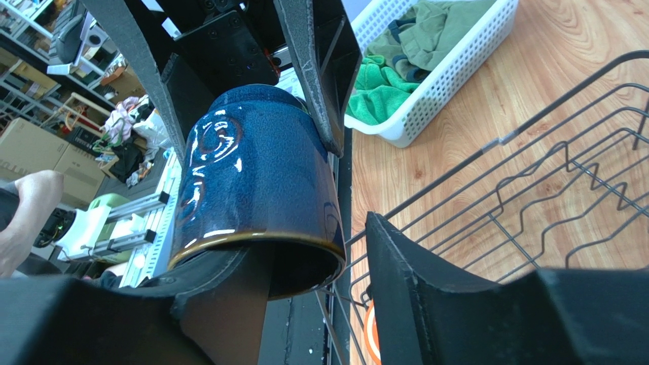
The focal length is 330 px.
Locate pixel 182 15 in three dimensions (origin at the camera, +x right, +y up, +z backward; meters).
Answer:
(-0.076, 0.091, -0.179)

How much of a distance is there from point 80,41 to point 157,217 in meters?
0.437

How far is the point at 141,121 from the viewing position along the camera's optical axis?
116.86 inches

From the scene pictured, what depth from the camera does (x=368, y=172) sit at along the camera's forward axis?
1.841ft

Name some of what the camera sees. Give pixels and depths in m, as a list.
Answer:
- mug [255,167]: 0.110 m

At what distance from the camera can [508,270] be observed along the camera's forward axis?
0.375 meters

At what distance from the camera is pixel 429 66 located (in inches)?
20.39

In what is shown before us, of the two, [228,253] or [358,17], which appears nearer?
[228,253]

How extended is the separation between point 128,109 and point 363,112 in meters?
3.527

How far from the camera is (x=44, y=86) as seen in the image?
13.142ft

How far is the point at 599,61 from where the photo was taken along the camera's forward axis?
439 mm

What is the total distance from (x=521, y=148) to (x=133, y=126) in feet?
11.072

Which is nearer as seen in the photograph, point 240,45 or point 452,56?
point 240,45

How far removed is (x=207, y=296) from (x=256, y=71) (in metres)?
0.160

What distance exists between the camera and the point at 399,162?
0.536 m

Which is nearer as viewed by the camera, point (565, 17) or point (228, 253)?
point (228, 253)

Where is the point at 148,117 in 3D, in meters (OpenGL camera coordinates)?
(-1.538, 0.573, -2.913)

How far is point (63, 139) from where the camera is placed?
364.9 centimetres
